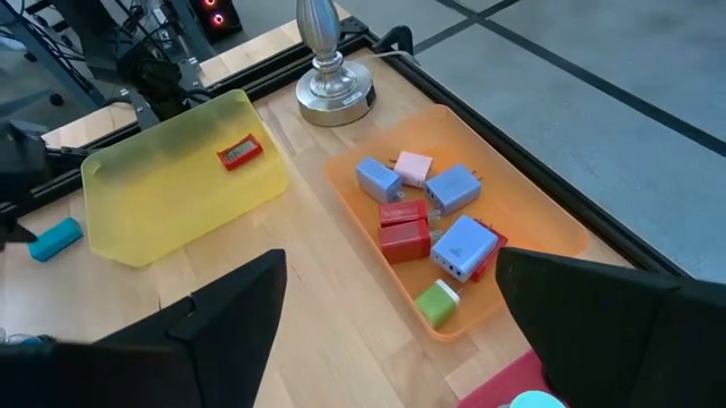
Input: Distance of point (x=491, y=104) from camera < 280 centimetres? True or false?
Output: True
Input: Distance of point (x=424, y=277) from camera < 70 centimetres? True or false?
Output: True
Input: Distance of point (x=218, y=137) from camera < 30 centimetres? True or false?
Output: False
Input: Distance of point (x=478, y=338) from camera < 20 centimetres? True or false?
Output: False
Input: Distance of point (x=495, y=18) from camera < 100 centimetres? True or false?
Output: False
